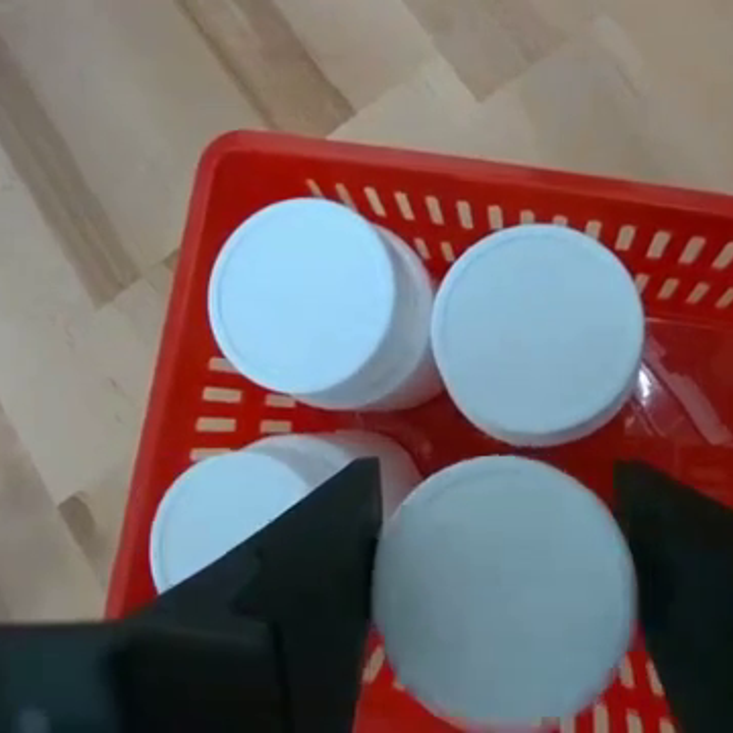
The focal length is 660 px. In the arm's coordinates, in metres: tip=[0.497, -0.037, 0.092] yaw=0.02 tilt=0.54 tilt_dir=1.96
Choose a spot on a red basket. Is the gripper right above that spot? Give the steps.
Red basket: at (597, 188)
Spot straight below the gripper: (500, 487)
Error right in the image ≈ 0.018 m
Error up in the image ≈ 0.053 m
Image right, in the arm's axes = (cos(yaw), sin(yaw)) = (cos(0.02), sin(0.02)) = (1.000, 0.020)
Image up, in the arm's axes = (-sin(yaw), cos(yaw)) = (-0.020, 1.000)
Move = error right × image right + error up × image up = 0.018 × (1.000, 0.020) + 0.053 × (-0.020, 1.000) = (0.017, 0.053) m
New position = tip + move = (0.497, -0.037) + (0.017, 0.053) = (0.514, 0.016) m
Distance to move = √(0.017² + 0.053²) = 0.056 m
Lined up (within 0.02 m)? 0.056 ≥ 0.02, so no
